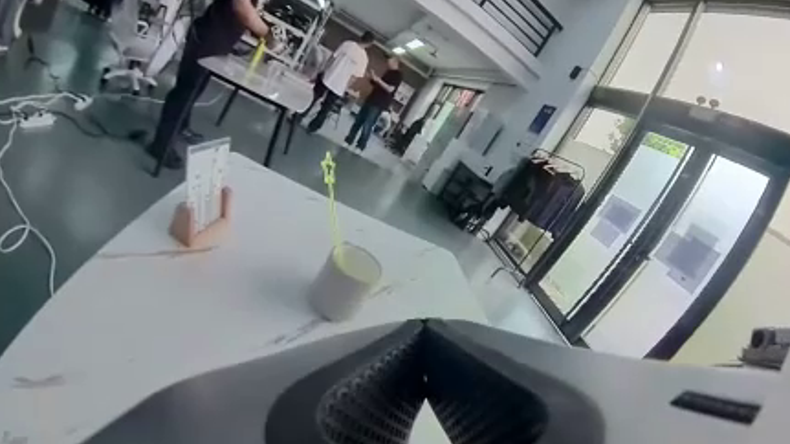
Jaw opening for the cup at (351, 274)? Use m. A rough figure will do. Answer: Roughly 0.07 m.
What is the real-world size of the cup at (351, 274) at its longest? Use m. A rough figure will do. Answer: Roughly 0.12 m.
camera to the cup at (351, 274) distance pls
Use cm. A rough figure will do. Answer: Roughly 36 cm.
